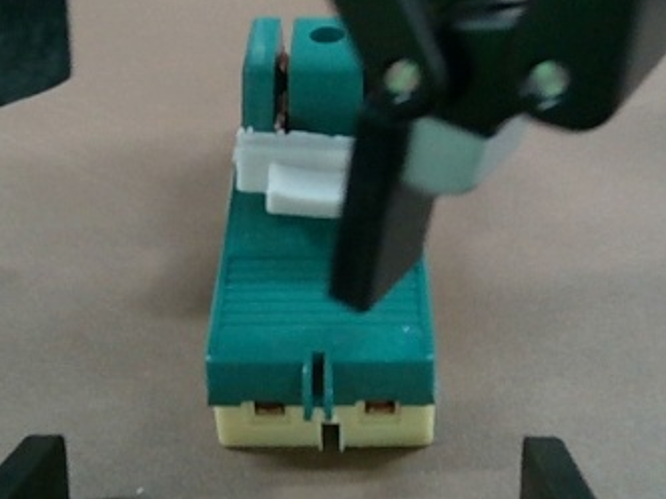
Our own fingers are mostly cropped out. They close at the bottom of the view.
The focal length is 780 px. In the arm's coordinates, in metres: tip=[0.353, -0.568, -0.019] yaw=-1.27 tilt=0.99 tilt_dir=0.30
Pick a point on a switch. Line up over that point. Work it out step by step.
Switch: pixel (321, 323)
Spot straight below the gripper: (294, 484)
Error right in the image: about 0.007 m
Error up in the image: about 0.008 m
Image right, in the arm's axes = (cos(yaw), sin(yaw)) = (cos(-1.27), sin(-1.27)) = (0.296, -0.955)
Image up, in the arm's axes = (-sin(yaw), cos(yaw)) = (0.955, 0.296)
Move = error right * image right + error up * image up = 0.007 * (0.296, -0.955) + 0.008 * (0.955, 0.296) = (0.010, -0.004) m
New position = tip + move = (0.353, -0.568) + (0.010, -0.004) = (0.363, -0.572) m
Distance to move = sqrt(0.010^2 + (-0.004)^2) = 0.011 m
Lined up already (within 0.02 m)? 0.011 < 0.02, so yes
